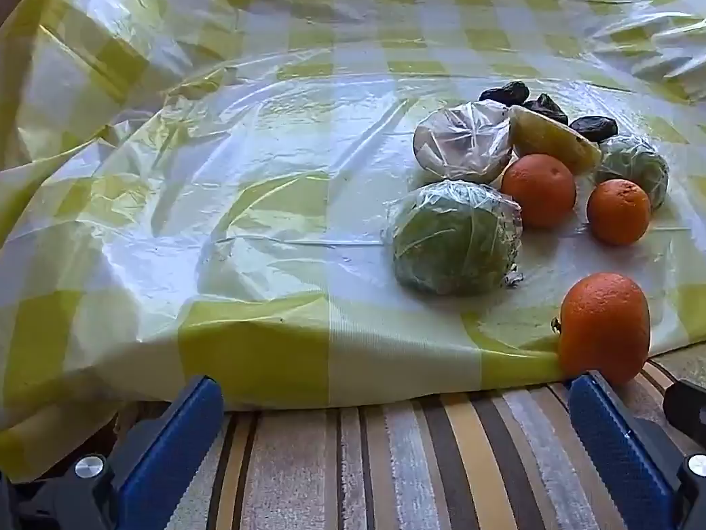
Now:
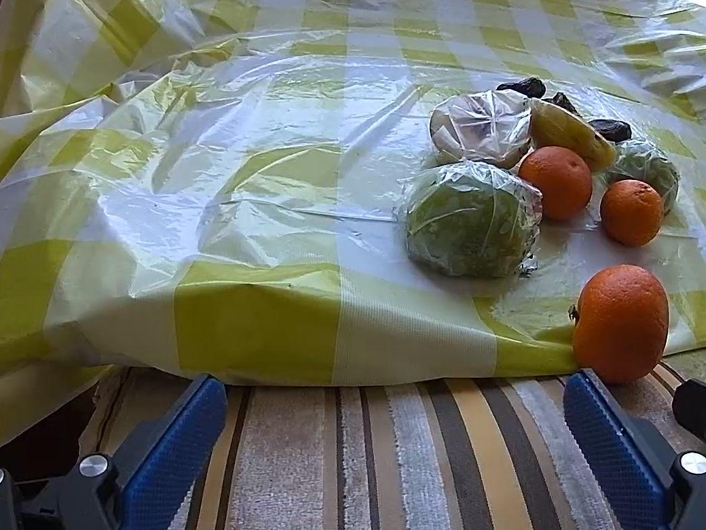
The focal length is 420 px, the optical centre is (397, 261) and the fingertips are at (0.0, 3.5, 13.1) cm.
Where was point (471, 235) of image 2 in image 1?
[452, 255]
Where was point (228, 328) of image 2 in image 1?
[229, 363]
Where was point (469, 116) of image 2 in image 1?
[450, 131]
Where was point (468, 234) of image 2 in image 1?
[449, 255]
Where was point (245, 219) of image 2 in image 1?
[239, 255]
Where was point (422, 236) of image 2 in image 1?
[407, 258]
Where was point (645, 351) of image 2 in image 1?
[628, 357]
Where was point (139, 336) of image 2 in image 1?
[150, 375]
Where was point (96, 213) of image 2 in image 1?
[101, 262]
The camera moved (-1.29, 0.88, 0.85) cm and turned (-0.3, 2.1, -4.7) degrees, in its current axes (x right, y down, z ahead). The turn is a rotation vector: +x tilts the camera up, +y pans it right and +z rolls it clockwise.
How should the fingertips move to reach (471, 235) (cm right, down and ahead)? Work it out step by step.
Same point in image 1: (452, 255)
Lens distortion: small
Corrected for the turn = (452, 255) rotated by (0.3, -2.1, 4.7) degrees = (437, 257)
Parallax in x = 437 − 471 = -34 px
Pixels from centre = 437 − 397 = 40 px
Depth = (focal length × move right − pixels from centre × move ahead) / parallax = (420 × (-1.29) − 40 × 0.85) / (-34) = (-541.8 − 34) / (-34) = -575.8 / (-34) = 16.9 cm
Right of the camera = (x − centre x) × depth / focal length = (471 − 397) × 16.9 / 420 = 3.0 cm
Down from the camera = (y − centre y) × depth / focal length = (235 − 261) × 16.9 / 420 = -1.0 cm
From the fingertips = (right, down, depth) − fingertips = (3.0, -1.0, 16.9) − (0.0, 3.5, 13.1) = (3.0, -4.5, 3.8) cm
Between the fingers? no
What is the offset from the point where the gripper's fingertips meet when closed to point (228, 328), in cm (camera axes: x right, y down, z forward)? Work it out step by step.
Same point in image 1: (229, 363)
Lens distortion: too large to triangulate
Estimated depth ≈ 12.9 cm
Right of the camera ≈ -5.6 cm
Down from the camera ≈ 2.2 cm
From the fingertips = (right, down, depth) − fingertips = (-5.6, 2.2, 12.9) − (0.0, 3.5, 13.1) = (-5.6, -1.3, -0.2) cm
Between the fingers? no
